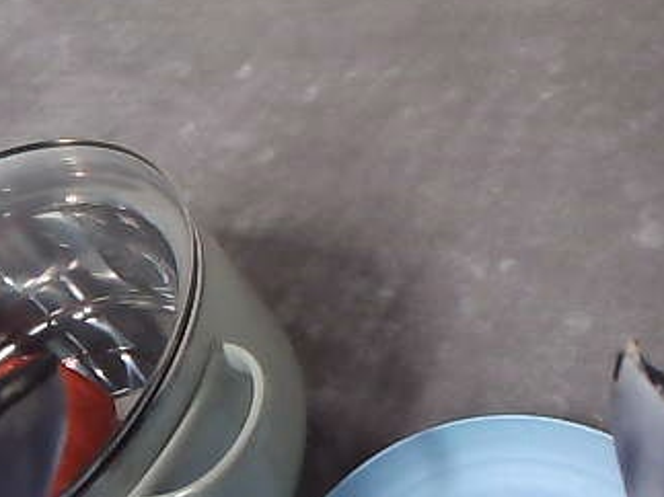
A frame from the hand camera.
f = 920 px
Operator: Work out how far the pumpkin at (83, 428) is from the camera's viewpoint. Report lengths in centimeters. Use a full sentence.
Robot: The pumpkin at (83, 428) has a depth from the camera of 41.3 centimeters.
Operator: How do the spot at pixel (595, 74) and the spot at pixel (165, 403) compare, which is closer to the camera? Use a full sentence.
Robot: When the spot at pixel (595, 74) and the spot at pixel (165, 403) are compared by distance to the camera, the closer is the spot at pixel (165, 403).
Operator: Who is nearer to the camera, the spot at pixel (155, 333) or the spot at pixel (358, 198)? Use a full sentence.
Robot: Checking the spot at pixel (155, 333) against the spot at pixel (358, 198), the one with less depth is the spot at pixel (155, 333).
Operator: The spot at pixel (502, 339): more than 110 centimeters from the lens or not?
Robot: No.
